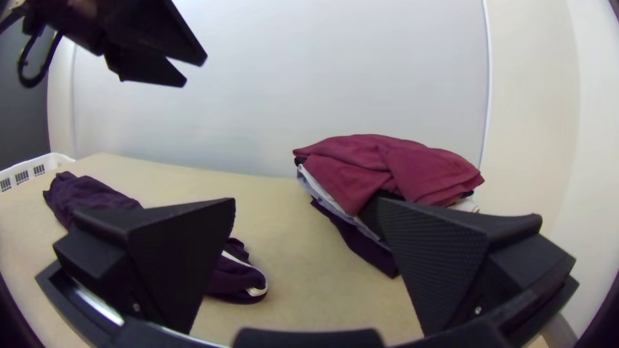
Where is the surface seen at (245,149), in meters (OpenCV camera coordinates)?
(-0.188, 0.006, 0.635)

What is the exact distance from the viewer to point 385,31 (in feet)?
1.786

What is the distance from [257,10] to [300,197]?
1.747 ft

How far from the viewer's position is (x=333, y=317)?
0.177m

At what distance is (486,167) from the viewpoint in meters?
0.604

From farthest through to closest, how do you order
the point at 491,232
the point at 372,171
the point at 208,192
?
the point at 208,192 → the point at 372,171 → the point at 491,232

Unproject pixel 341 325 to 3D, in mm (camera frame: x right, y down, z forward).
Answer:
(31, 177, 166)

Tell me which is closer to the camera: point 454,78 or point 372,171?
point 372,171

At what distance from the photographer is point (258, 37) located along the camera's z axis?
567 millimetres

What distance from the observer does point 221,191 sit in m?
0.458

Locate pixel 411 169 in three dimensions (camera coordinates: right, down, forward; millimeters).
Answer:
(131, 28, 267)

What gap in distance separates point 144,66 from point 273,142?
0.471 m

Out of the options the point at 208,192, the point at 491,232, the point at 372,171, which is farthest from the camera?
the point at 208,192

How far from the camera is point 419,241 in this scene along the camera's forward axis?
68 mm

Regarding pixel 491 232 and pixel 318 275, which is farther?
pixel 318 275

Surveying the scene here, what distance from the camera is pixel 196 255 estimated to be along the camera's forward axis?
0.065 metres

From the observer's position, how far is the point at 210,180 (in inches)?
20.34

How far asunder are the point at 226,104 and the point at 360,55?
1.340 feet

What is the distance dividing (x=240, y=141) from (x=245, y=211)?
0.956 feet

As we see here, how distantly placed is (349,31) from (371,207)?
0.487 metres

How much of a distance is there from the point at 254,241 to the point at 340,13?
0.595 m

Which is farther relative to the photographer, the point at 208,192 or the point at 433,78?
the point at 433,78

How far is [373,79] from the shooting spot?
0.578m
